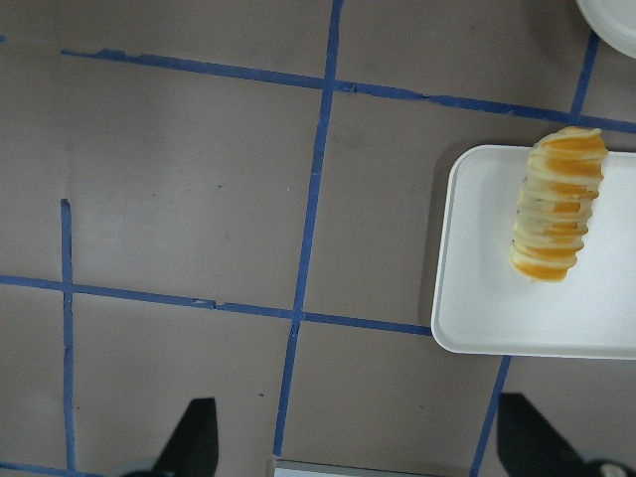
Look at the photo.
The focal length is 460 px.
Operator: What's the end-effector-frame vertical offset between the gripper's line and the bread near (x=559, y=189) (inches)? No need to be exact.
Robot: 3 up
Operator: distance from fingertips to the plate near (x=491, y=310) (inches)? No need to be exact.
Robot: 15
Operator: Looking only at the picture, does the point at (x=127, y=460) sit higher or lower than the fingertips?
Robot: lower
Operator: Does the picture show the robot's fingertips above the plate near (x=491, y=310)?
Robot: no
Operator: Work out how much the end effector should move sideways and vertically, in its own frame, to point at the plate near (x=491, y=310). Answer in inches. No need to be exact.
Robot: 7 right; 2 down
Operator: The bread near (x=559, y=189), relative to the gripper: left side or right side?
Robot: right
